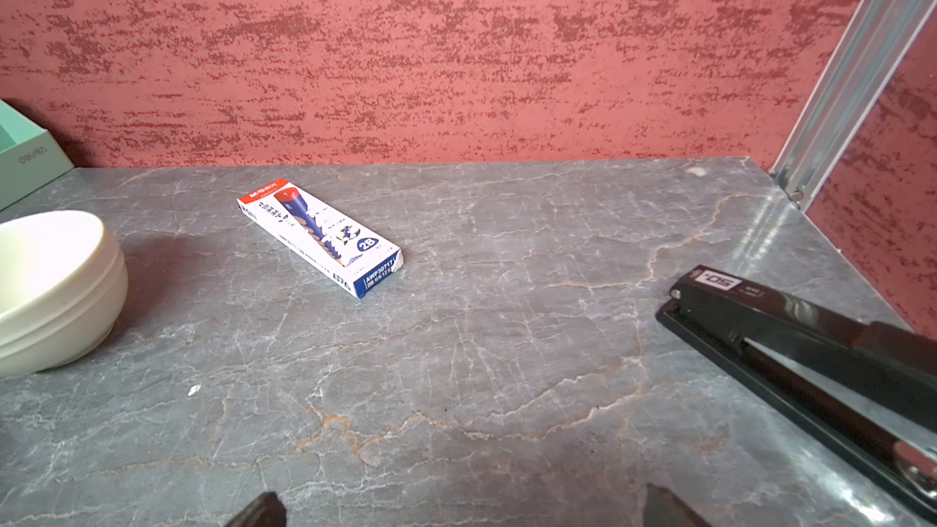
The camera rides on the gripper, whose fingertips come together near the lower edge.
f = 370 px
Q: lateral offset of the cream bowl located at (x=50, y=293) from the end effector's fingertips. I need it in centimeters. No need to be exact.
left: 23

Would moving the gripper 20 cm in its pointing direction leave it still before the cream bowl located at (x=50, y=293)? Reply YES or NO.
NO

